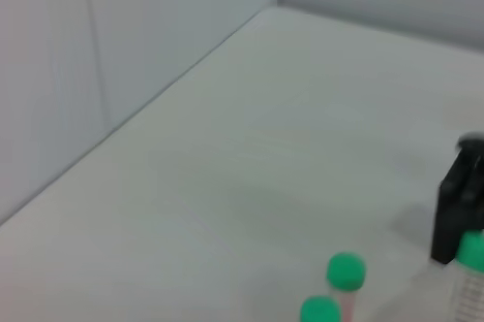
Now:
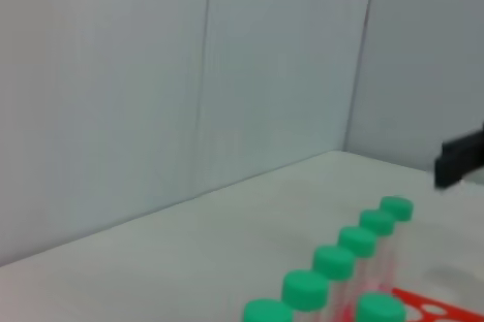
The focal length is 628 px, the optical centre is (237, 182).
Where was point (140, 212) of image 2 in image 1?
[50, 180]
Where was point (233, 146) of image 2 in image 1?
[148, 61]
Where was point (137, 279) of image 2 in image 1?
[57, 304]
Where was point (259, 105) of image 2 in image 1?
[172, 3]
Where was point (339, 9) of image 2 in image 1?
out of view
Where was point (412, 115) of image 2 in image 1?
out of view
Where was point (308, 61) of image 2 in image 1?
out of view
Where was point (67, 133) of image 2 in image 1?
out of view
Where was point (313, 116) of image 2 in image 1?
out of view
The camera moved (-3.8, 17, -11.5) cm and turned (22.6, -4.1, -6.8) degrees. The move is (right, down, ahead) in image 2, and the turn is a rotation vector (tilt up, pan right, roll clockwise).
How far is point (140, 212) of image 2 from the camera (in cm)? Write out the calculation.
In image 1: (50, 180)
Lens distortion: small
Corrected for the turn = (50, 180) rotated by (-22.6, 4.1, 6.8) degrees = (73, 416)
Parallax in y = 416 - 212 = 204 px
Pixels from centre = 416 - 182 = 234 px
Depth = (focal length * move down - pixels from centre * move ahead) / parallax = (628 * 17 - 234 * (-11.5)) / 204 = (10676 - (-2691)) / 204 = 13367 / 204 = 65.5 cm
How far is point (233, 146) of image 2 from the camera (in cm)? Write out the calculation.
In image 1: (148, 61)
Lens distortion: small
Corrected for the turn = (148, 61) rotated by (-22.6, 4.1, 6.8) degrees = (194, 304)
Parallax in y = 304 - 146 = 158 px
Pixels from centre = 304 - 182 = 122 px
Depth = (focal length * move down - pixels from centre * move ahead) / parallax = (628 * 17 - 122 * (-11.5)) / 158 = (10676 - (-1403)) / 158 = 12079 / 158 = 76.4 cm
